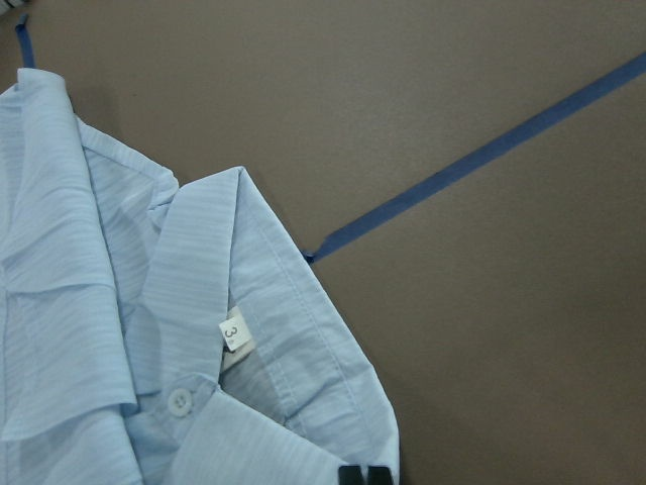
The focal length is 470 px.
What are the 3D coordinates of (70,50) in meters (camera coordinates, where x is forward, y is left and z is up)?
(0.382, 0.208, 0.157)

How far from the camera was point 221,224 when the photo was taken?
245mm

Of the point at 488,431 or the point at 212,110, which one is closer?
the point at 488,431

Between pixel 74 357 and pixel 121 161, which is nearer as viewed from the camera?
pixel 74 357

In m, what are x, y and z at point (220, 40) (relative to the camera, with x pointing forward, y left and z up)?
(0.338, 0.075, 0.145)

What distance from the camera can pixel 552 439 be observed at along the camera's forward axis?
17.9 cm

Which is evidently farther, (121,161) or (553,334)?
(121,161)

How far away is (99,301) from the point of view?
0.240 meters

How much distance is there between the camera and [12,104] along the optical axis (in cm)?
31.4

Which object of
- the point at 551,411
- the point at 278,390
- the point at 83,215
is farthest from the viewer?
the point at 83,215

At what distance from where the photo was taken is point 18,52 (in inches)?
15.75

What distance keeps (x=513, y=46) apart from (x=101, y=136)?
0.259 metres

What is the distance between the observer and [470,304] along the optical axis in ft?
0.688

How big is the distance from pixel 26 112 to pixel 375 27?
235 millimetres

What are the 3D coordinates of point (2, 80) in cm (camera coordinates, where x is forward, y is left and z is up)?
(38.8, 26.9, 13.4)

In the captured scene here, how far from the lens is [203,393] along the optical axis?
0.212m

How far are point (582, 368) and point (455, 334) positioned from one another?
0.166 feet

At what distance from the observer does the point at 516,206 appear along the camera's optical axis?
0.738 feet

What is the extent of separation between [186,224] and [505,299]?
16.3 centimetres

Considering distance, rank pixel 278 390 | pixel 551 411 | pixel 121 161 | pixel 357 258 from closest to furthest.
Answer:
pixel 551 411
pixel 278 390
pixel 357 258
pixel 121 161

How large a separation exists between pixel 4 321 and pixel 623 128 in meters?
0.338

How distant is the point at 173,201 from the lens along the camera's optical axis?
258mm

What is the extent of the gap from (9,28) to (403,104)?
0.378 metres
